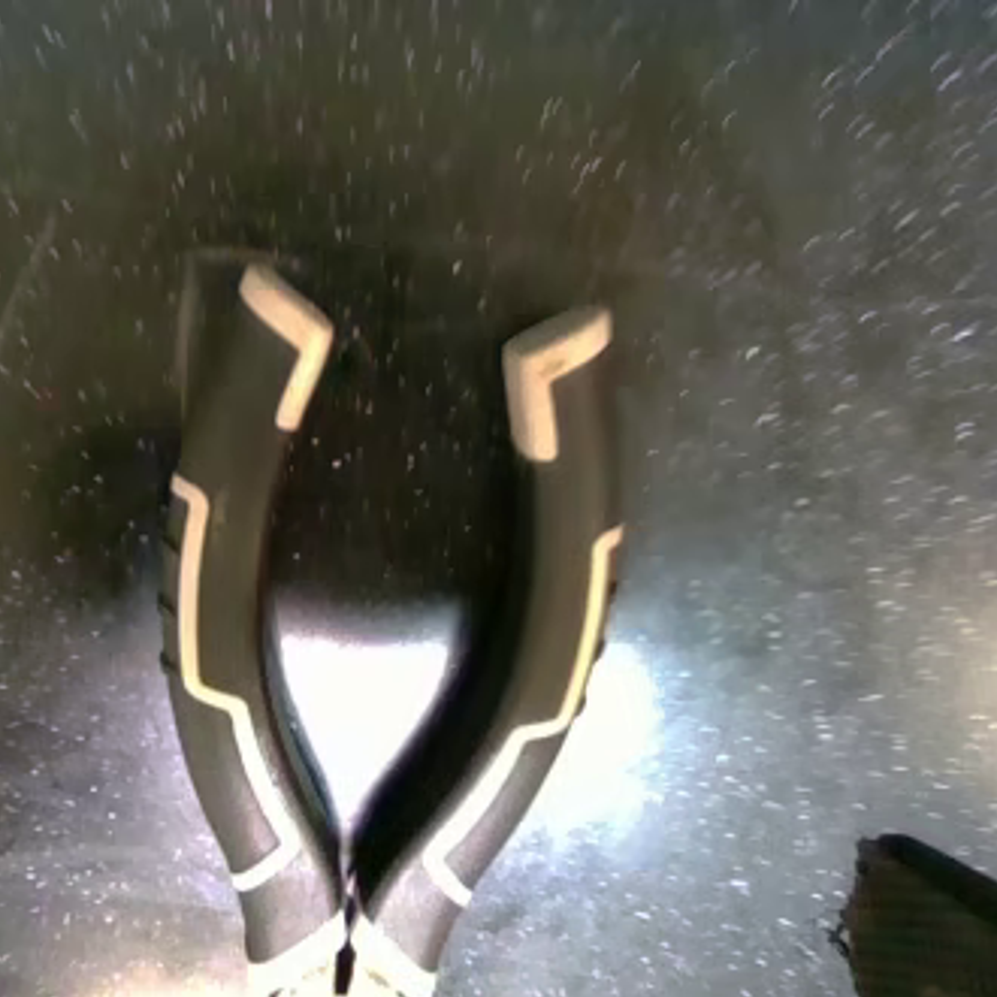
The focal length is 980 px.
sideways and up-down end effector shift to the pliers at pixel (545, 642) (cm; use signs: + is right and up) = (+2.1, +0.9)
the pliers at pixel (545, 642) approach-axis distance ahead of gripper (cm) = 3.6
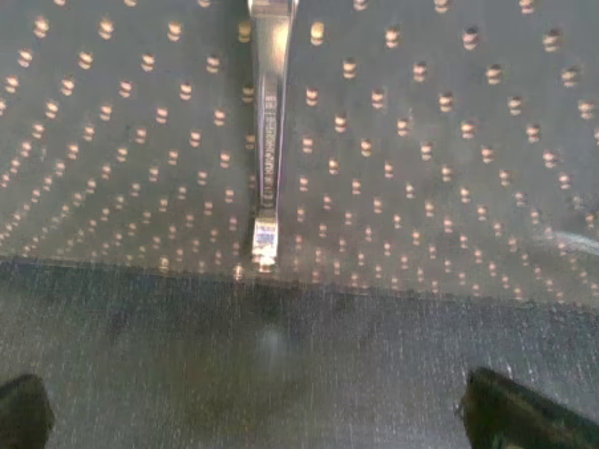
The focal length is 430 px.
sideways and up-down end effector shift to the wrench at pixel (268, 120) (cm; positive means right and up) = (+0.2, +3.8)
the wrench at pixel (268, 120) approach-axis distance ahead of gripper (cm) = 11.9
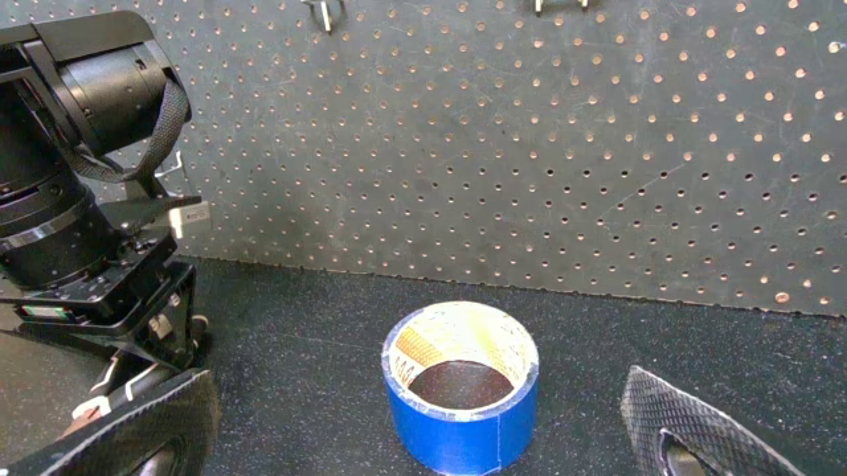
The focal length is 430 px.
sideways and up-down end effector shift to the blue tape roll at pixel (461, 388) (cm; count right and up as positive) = (+2.4, -15.0)
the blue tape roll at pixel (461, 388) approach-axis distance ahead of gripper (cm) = 13.6
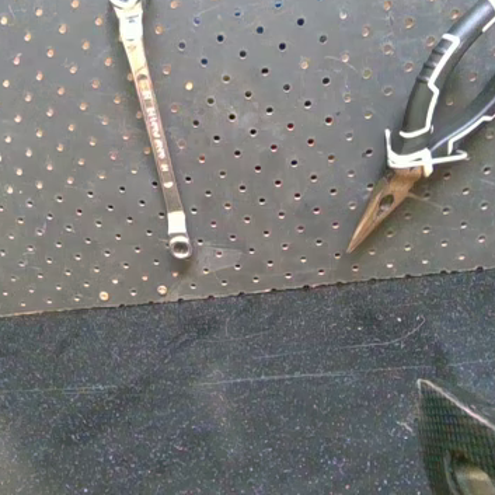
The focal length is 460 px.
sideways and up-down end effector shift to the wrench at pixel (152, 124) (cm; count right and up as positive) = (-3.8, +0.8)
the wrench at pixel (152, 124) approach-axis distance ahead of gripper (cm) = 24.5
